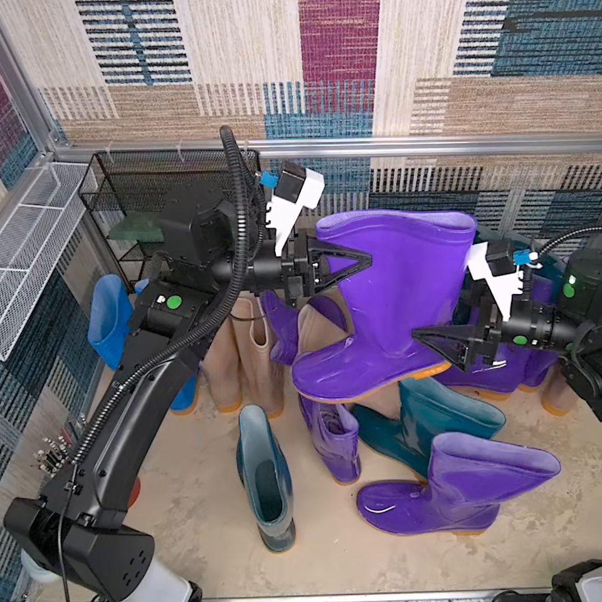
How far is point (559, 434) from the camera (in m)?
0.965
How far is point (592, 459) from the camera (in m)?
0.929
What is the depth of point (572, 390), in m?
0.520
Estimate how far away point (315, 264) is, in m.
0.531
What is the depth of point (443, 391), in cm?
72.2
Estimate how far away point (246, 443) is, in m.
0.697
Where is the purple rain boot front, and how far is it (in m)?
(485, 466), 0.642 m
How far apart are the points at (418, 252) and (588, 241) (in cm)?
88.1
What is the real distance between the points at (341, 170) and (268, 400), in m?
0.513
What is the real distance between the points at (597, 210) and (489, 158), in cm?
31.2
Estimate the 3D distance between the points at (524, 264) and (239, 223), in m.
0.326
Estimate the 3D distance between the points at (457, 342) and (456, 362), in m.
0.036
